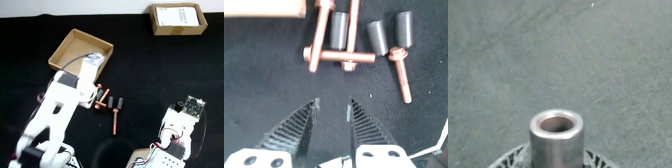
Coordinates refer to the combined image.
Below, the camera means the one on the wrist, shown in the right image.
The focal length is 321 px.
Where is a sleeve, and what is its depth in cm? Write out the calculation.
Pixel: (556, 164)
Edge pixels: (532, 165), (583, 159)
Apparent span = √((583 − 532)² + (165 − 159)²) = 51 px
Actual span ≈ 1.9 cm
Distance from the camera = focal length × actual span / apparent span = 321 × 1.9 / 51 = 12.0 cm
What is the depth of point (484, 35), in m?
0.22
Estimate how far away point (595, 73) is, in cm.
21.1
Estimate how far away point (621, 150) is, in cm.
18.7
